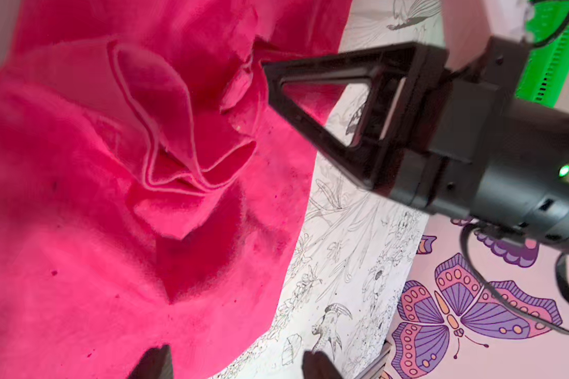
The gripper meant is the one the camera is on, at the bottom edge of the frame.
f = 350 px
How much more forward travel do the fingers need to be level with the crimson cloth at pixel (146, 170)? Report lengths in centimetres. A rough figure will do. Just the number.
5

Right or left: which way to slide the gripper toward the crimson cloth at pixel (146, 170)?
left

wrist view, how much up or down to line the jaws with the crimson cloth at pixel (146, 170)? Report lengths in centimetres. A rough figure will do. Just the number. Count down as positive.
-3

